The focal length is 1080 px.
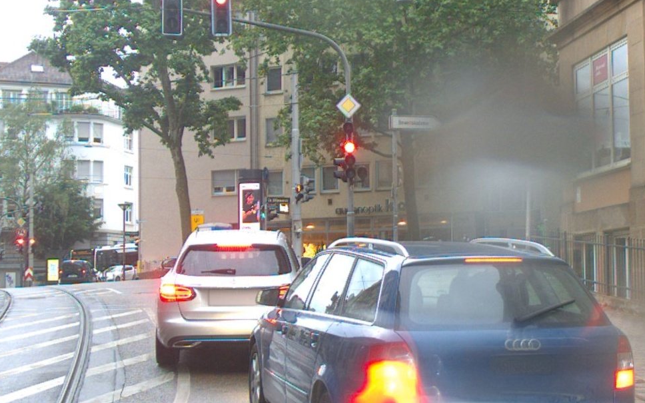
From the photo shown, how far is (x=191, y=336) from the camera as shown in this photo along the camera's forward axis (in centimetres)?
1144

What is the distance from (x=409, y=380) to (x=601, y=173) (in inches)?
596

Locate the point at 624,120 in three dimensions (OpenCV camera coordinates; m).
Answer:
(6.16, -1.59, 21.58)

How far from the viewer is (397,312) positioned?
18.1ft

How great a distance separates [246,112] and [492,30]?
18369 mm

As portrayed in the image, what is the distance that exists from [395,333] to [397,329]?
0.15 feet

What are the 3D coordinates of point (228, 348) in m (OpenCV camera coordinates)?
(-1.00, 1.48, 11.49)

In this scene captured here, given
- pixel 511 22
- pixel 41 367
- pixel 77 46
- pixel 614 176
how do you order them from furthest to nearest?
pixel 77 46, pixel 511 22, pixel 614 176, pixel 41 367

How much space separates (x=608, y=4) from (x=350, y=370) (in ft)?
48.3

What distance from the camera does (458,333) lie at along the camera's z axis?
5.43 meters

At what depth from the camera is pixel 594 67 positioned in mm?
20224

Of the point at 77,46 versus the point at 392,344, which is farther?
the point at 77,46

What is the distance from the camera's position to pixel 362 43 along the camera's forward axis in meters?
49.0

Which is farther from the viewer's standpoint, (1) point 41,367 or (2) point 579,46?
(2) point 579,46

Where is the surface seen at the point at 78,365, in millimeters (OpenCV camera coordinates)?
(-2709, 1748, 12244)

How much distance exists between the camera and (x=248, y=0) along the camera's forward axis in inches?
2105

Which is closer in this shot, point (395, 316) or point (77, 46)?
point (395, 316)

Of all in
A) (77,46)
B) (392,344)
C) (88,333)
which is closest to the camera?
(392,344)

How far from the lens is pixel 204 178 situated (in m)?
65.1

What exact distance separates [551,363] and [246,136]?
5916 cm

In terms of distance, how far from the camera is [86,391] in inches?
408

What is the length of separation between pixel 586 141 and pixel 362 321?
1614cm

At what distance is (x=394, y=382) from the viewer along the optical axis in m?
5.37
